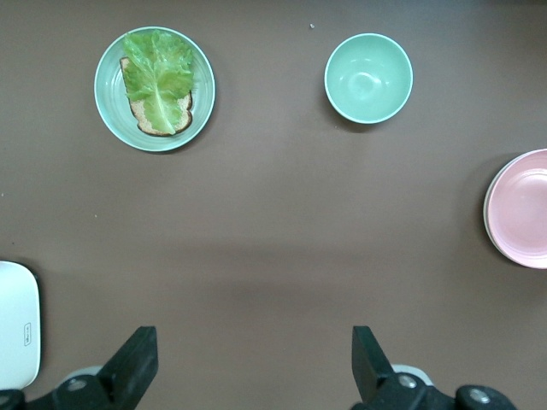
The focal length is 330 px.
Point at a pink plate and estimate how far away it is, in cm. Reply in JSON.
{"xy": [523, 210], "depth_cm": 55.3}
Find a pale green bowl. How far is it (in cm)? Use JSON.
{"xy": [368, 78], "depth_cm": 53.8}
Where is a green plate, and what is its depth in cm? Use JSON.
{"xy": [104, 94], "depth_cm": 54.9}
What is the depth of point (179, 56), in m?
0.532
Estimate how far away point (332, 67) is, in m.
0.523
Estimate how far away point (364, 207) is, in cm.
56.9
